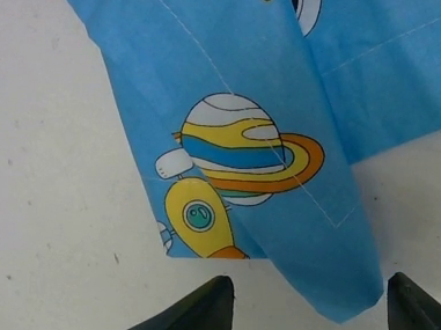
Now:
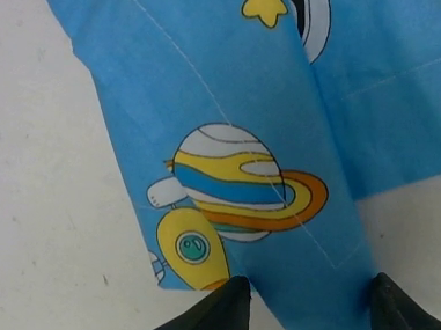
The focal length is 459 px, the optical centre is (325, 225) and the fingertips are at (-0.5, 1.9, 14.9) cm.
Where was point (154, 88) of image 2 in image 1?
[162, 65]
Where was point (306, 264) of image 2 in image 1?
[304, 224]
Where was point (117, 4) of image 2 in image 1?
out of view
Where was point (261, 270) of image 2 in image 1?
[264, 231]
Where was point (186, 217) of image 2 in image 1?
[193, 186]
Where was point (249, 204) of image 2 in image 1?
[251, 168]
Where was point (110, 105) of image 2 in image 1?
[121, 83]
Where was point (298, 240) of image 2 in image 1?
[298, 200]
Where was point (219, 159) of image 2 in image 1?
[223, 127]
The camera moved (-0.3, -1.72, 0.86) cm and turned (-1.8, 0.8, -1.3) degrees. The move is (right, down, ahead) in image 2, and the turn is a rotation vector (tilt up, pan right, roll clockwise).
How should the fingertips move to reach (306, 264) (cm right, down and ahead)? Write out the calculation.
In image 1: (304, 224)
Lens distortion: small
Corrected for the turn = (304, 224) rotated by (1.8, -0.8, 1.3) degrees = (298, 209)
Shift in y = 209 - 264 = -55 px
Pixels from centre = 209 - 225 = -16 px
Depth = (focal length * move down - pixels from centre * move ahead) / shift = (459 * (-1.72) - (-16) * 0.86) / (-55) = (-789.48 - (-13.76)) / (-55) = -775.72 / (-55) = 14.1 cm
Right of the camera = (x - centre x) * depth / focal length = (306 - 325) * 14.1 / 459 = -0.6 cm
Down from the camera = (y - centre y) * depth / focal length = (264 - 225) * 14.1 / 459 = 1.2 cm
Offset = (right, down, depth) - fingertips = (-0.6, 1.2, 14.1) - (-0.5, 1.9, 14.9) = (-0.1, -0.7, -0.8) cm
Between the fingers? maybe
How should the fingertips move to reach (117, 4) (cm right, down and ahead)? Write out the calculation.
In image 1: out of view, so can't triangulate
Depth ≈ 12.9 cm
Right of the camera = (x - centre x) * depth / focal length = (117 - 325) * 12.9 / 459 = -5.8 cm
Down from the camera = (y - centre y) * depth / focal length = (4 - 225) * 12.9 / 459 = -6.2 cm
Offset = (right, down, depth) - fingertips = (-5.8, -6.2, 12.9) - (-0.5, 1.9, 14.9) = (-5.3, -8.1, -2.0) cm
Between the fingers? no
